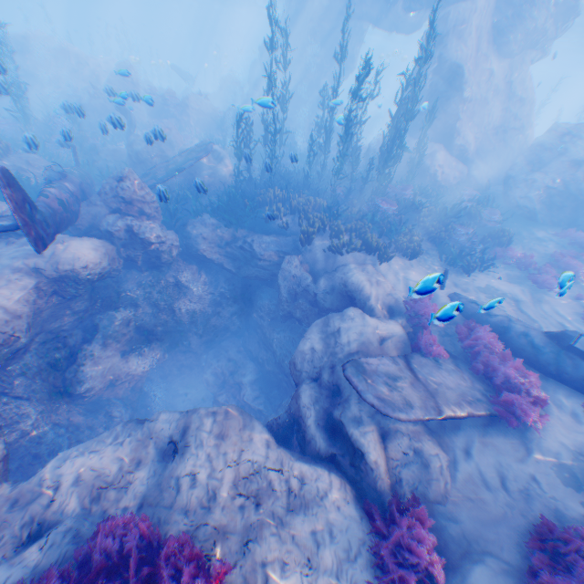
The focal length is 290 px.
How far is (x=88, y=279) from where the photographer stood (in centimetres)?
891

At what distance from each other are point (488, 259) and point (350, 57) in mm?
28107

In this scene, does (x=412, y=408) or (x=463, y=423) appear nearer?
(x=412, y=408)

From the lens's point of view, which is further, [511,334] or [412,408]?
[511,334]

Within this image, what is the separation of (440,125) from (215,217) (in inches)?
601

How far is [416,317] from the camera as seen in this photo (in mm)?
9461

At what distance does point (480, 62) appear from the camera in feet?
58.0

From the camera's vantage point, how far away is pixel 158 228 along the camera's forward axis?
1029 cm

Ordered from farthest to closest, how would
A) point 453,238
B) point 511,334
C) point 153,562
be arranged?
point 453,238 > point 511,334 > point 153,562

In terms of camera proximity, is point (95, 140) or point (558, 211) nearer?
point (558, 211)

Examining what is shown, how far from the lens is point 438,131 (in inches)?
731

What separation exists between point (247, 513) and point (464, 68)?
2226cm

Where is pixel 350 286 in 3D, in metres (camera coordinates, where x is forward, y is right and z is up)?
(10.10, 2.04, 0.17)

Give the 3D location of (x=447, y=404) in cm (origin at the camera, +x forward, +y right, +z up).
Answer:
(651, 347, -251)

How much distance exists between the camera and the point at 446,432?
702 cm

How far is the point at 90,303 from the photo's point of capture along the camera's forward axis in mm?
10312

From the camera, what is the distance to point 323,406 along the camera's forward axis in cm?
766

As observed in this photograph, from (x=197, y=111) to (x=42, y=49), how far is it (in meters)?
15.7

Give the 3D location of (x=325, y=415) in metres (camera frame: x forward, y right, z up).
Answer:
(7.52, 0.86, -3.18)

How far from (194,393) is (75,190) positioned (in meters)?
10.9

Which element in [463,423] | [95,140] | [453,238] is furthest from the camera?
[95,140]

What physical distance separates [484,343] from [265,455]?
6.94 m

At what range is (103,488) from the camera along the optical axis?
5867 millimetres
